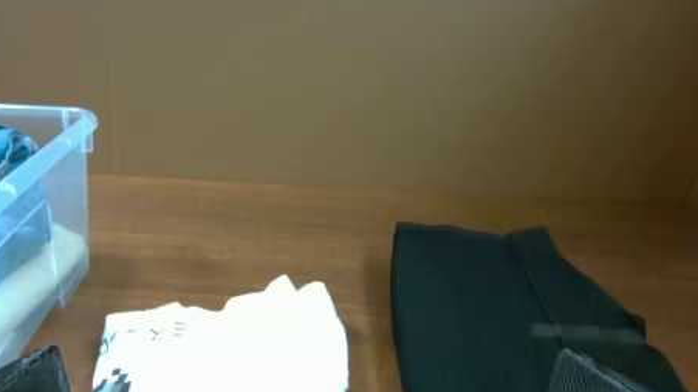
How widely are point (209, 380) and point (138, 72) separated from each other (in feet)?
1.302

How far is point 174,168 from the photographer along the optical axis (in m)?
0.613

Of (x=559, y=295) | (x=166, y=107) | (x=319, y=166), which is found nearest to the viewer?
(x=559, y=295)

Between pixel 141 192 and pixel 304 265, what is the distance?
0.764ft

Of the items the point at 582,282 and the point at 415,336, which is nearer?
the point at 415,336

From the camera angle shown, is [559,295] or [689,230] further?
[689,230]

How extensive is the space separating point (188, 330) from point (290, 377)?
77 mm

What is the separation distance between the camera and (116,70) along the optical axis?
0.555m

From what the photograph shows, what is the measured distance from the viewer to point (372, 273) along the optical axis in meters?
0.466

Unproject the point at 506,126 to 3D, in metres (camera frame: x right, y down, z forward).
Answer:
(0.193, -0.086, 0.627)

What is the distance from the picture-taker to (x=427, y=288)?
1.270 feet

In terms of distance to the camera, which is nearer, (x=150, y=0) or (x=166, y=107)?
(x=150, y=0)

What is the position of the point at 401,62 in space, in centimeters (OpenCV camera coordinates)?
(6.0, -15.3, 58.0)

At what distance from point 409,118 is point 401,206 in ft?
0.353

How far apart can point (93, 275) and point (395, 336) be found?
26.1 cm

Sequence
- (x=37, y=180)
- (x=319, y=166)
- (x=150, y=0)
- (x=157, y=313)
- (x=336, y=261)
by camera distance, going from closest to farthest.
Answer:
(x=37, y=180), (x=157, y=313), (x=336, y=261), (x=150, y=0), (x=319, y=166)

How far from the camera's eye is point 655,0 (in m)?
0.575

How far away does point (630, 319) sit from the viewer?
36.4 centimetres

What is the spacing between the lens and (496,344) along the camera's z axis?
13.26 inches

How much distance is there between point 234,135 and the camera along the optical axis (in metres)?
0.602

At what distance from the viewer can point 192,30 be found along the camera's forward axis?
21.35 inches

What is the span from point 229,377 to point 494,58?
46.2cm

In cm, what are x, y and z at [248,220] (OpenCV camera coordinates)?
(-10.9, 2.6, 53.6)
